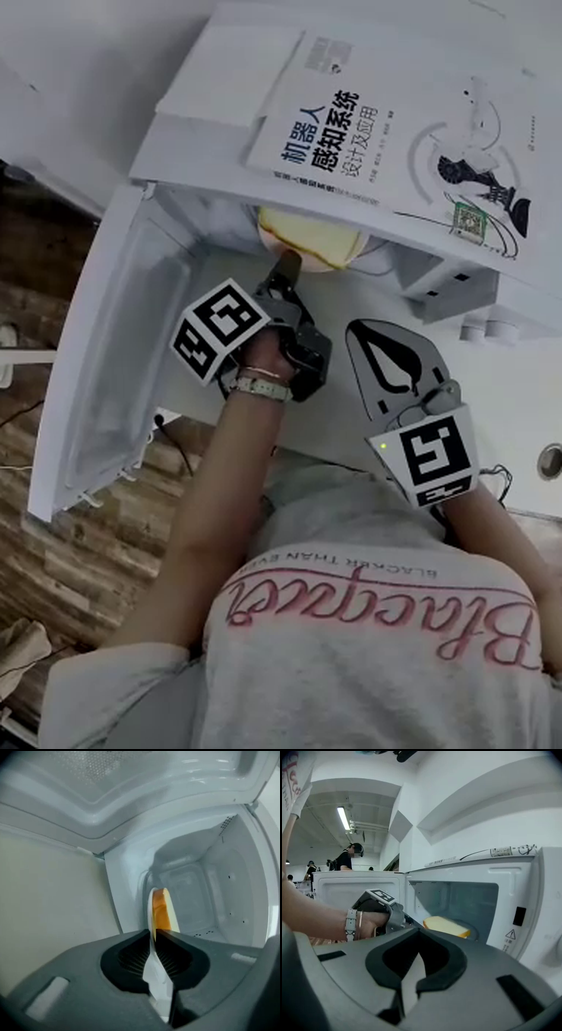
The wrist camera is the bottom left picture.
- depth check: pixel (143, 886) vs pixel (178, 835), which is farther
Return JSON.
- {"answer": "pixel (143, 886)"}
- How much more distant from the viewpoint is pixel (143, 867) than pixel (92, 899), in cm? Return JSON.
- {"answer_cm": 5.8}
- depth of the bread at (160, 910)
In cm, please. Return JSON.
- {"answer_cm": 12.5}
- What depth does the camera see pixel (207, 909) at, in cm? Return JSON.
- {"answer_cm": 29.3}
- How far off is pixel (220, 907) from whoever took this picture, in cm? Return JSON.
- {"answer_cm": 22.8}
